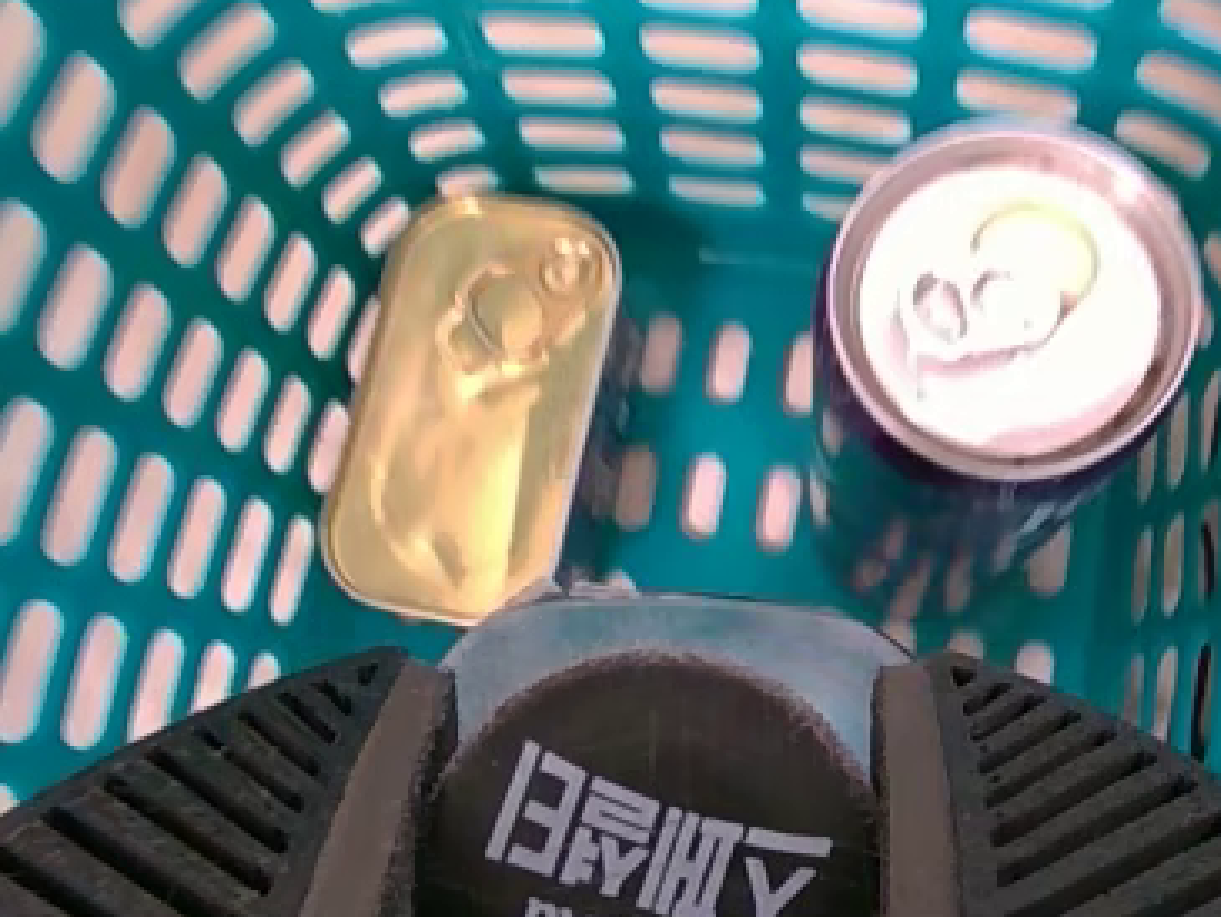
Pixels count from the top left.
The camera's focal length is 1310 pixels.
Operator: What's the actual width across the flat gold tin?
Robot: 6.2 cm
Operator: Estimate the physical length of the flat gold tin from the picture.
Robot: 10.3 cm
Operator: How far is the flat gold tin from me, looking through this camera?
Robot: 30.1 cm
